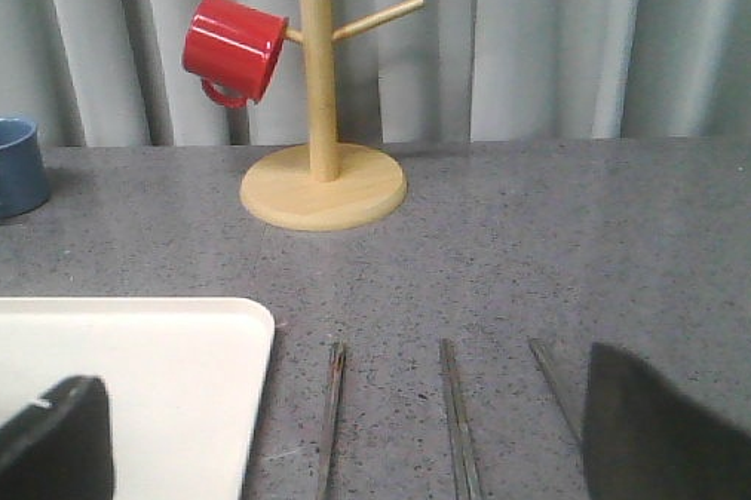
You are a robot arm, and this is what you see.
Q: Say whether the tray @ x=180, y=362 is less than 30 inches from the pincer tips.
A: Yep
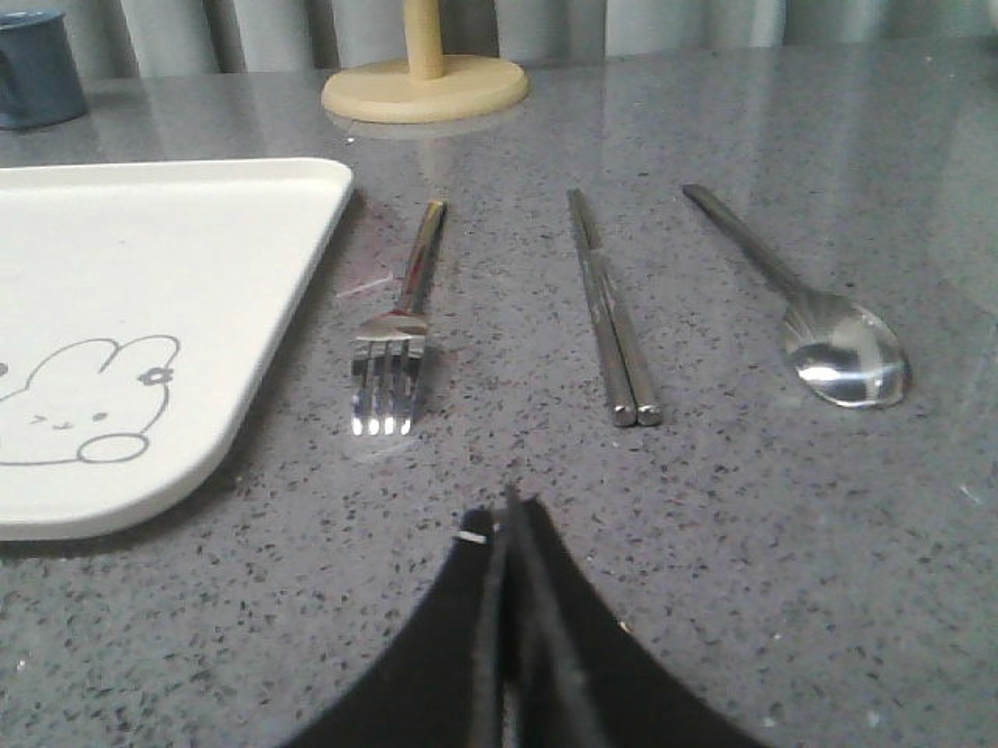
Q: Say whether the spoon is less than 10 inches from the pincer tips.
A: Yep
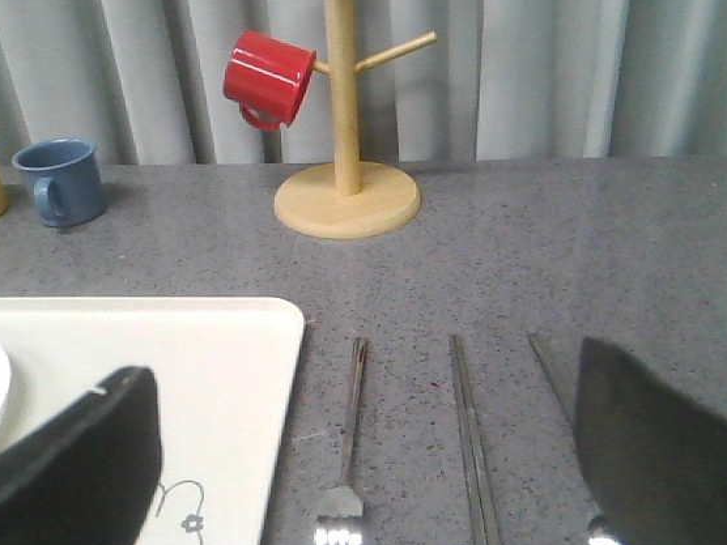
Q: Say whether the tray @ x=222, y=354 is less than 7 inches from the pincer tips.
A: Nope
